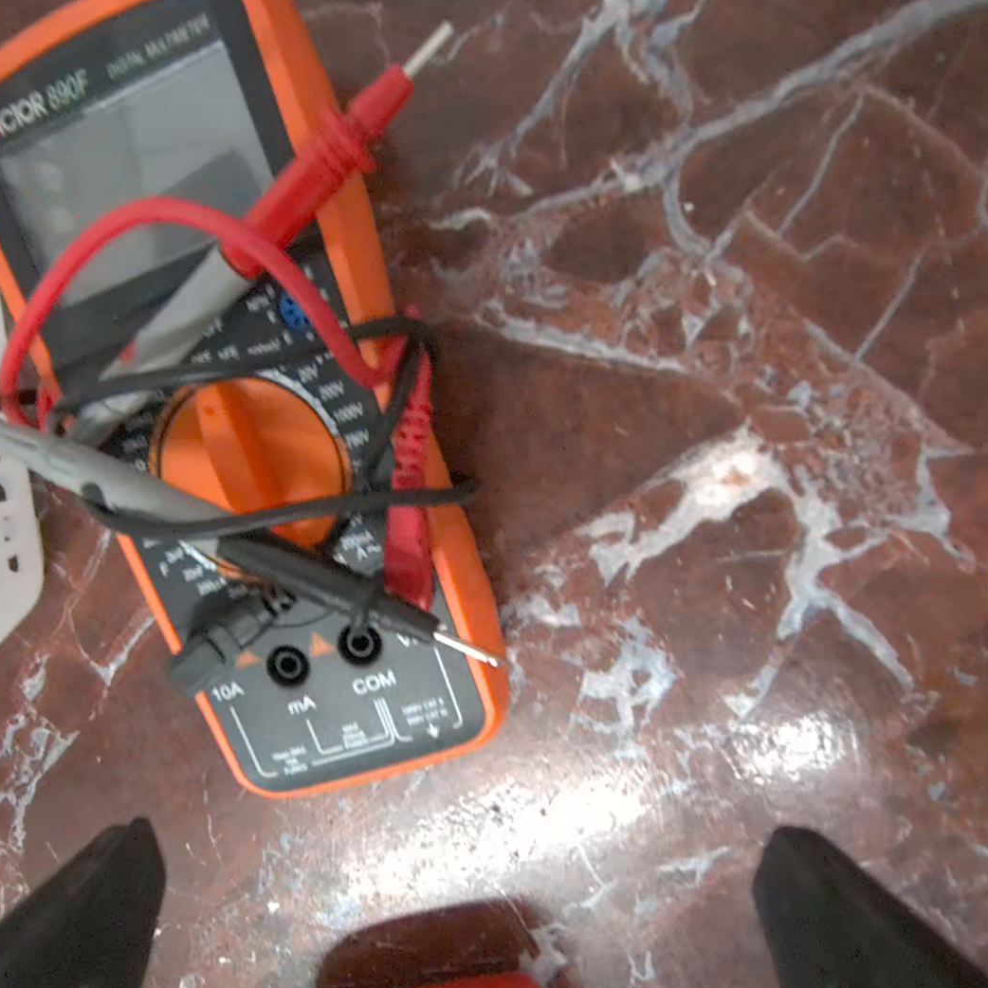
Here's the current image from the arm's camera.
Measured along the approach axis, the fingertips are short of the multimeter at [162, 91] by 8.5 cm.
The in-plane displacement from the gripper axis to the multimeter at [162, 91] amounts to 6.0 cm to the left and 9.7 cm up.
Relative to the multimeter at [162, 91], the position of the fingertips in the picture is lower.
